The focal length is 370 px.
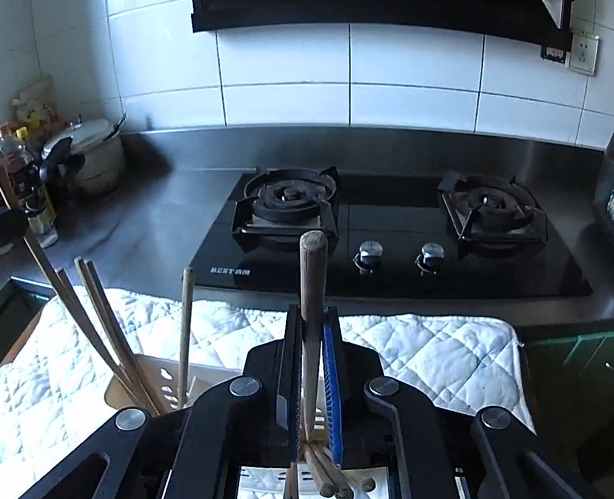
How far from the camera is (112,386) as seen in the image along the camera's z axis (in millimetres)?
260

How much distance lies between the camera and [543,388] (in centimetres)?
57.9

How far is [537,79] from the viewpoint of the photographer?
71.6 centimetres

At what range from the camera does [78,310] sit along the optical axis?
232 millimetres

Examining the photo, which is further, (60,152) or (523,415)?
(60,152)

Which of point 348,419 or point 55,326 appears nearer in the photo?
point 348,419

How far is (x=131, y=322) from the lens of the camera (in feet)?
1.65

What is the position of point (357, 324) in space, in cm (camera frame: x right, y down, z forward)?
(6.9, 10.3, 49.0)

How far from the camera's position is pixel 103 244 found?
2.314ft

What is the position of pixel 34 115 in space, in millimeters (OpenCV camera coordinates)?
(-826, -389, 822)

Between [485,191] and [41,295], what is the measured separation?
3.215 ft

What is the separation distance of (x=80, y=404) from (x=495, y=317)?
0.61m

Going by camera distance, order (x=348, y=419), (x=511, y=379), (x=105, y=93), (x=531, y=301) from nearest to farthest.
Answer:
1. (x=348, y=419)
2. (x=511, y=379)
3. (x=531, y=301)
4. (x=105, y=93)

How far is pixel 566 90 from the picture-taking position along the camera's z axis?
28.00 inches

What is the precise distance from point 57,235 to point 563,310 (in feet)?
3.51

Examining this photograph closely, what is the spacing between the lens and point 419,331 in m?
0.47

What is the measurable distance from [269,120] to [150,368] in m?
0.75
